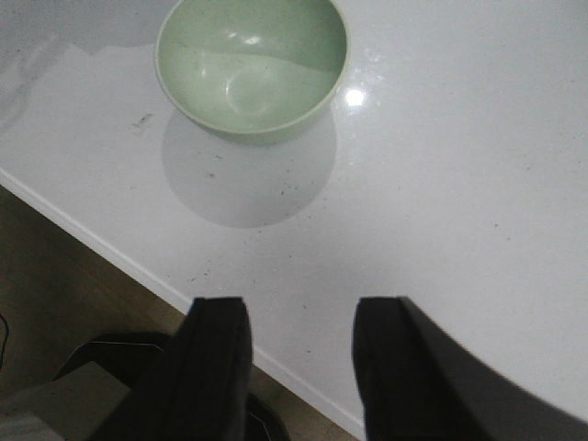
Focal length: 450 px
1. By what amount is the spot at column 480, row 220 deeper than the spot at column 208, row 338?
around 23.2 cm
2. Which is further off, the spot at column 367, row 401 or the spot at column 60, row 390?
the spot at column 60, row 390
3. Can you measure the spot at column 487, row 383 to the spot at column 243, row 400?
around 5.0 cm
